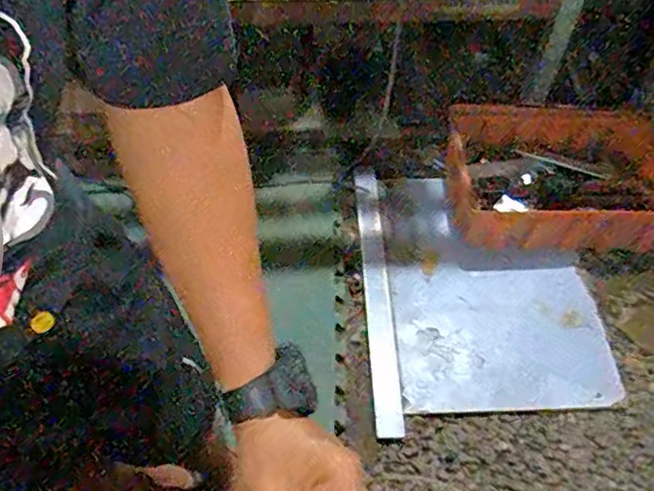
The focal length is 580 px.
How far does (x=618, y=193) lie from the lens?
1.505 meters

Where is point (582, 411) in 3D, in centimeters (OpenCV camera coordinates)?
(55.6, 36.2, 126.8)

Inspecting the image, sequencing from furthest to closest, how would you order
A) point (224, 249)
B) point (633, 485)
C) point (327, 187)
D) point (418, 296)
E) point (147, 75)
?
point (327, 187)
point (418, 296)
point (633, 485)
point (224, 249)
point (147, 75)

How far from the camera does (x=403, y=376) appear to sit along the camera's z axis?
4.228 feet

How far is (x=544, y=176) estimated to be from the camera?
1532 millimetres

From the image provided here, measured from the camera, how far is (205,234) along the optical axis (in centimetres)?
40.1

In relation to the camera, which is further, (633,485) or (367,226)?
(367,226)

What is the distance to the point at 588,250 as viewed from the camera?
4.777ft

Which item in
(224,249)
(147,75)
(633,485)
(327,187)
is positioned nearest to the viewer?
(147,75)

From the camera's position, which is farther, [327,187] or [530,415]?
[327,187]

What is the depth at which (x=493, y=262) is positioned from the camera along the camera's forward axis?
147.8 centimetres

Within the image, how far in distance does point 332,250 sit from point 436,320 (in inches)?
12.44

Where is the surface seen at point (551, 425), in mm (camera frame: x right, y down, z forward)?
(479, 383, 1242)

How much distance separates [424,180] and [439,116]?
17.6 centimetres

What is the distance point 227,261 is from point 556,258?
1.217m

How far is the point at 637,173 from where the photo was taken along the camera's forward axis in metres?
1.450

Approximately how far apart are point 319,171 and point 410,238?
0.312m

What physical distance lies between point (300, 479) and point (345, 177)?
1.259m

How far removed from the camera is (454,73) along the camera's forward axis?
1.540m

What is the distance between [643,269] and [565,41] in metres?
0.579

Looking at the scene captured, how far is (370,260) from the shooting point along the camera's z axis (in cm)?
146.0

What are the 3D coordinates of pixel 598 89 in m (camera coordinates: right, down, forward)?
(0.663, -0.380, 1.424)

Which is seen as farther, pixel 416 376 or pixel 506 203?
pixel 506 203
